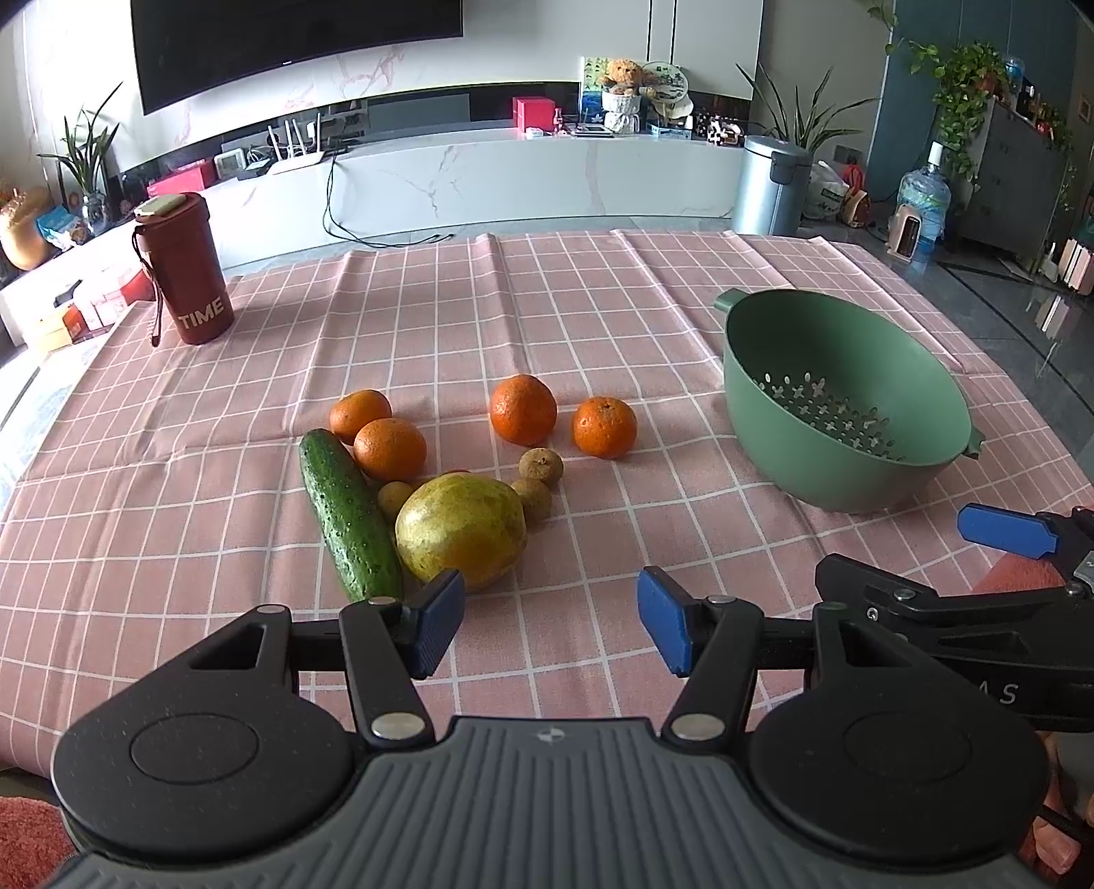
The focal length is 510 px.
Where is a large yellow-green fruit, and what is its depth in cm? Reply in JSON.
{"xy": [465, 520], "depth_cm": 24.0}
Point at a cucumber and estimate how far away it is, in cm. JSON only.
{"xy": [351, 520], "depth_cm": 26.3}
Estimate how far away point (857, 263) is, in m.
0.626
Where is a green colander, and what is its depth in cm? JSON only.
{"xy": [845, 412], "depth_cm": 38.8}
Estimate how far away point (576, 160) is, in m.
1.560
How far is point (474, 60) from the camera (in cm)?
141.1
